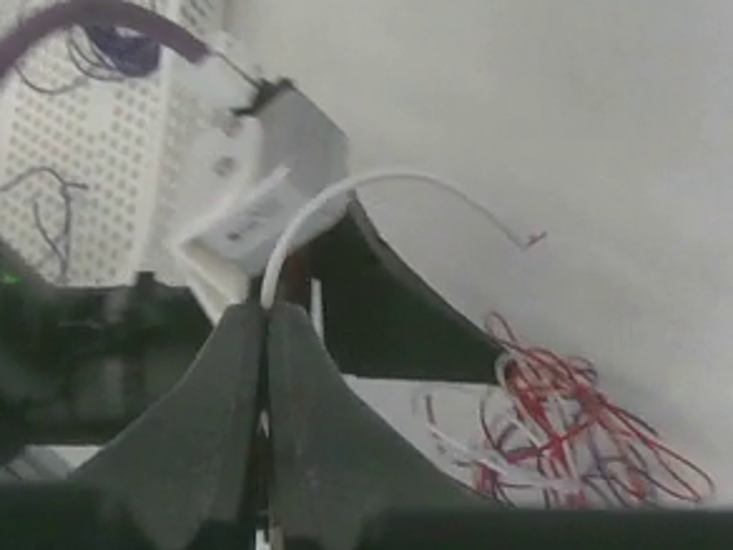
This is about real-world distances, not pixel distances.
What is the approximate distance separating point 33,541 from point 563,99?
1.717 feet

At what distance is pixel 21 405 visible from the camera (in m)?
0.304

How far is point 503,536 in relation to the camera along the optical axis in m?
0.035

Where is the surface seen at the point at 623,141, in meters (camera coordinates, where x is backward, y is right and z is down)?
(-0.515, 0.131, -0.069)

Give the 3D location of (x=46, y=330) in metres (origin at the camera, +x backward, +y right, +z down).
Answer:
(-0.299, -0.100, 0.017)

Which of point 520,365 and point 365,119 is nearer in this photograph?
point 520,365

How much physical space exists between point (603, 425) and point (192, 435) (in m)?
0.424

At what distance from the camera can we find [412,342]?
0.400 m

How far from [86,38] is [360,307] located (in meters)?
0.400

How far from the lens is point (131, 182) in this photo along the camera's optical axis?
0.640 meters

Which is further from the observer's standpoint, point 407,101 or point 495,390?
point 407,101

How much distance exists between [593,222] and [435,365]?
0.497 feet

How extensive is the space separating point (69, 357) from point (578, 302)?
28.0 centimetres

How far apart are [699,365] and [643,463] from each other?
53 mm

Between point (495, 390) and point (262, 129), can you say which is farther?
point (495, 390)

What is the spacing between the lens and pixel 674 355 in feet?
1.588

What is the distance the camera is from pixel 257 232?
0.910 ft

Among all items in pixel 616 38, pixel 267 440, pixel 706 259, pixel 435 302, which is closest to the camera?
pixel 267 440

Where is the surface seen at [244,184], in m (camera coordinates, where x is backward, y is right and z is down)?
(-0.267, -0.034, -0.025)

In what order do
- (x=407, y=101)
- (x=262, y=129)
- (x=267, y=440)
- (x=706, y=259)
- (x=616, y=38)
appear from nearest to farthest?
1. (x=267, y=440)
2. (x=262, y=129)
3. (x=706, y=259)
4. (x=616, y=38)
5. (x=407, y=101)

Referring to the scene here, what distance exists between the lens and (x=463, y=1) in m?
0.571

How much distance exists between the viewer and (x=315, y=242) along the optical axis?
1.210 ft

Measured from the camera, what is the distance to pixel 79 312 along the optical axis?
1.047ft
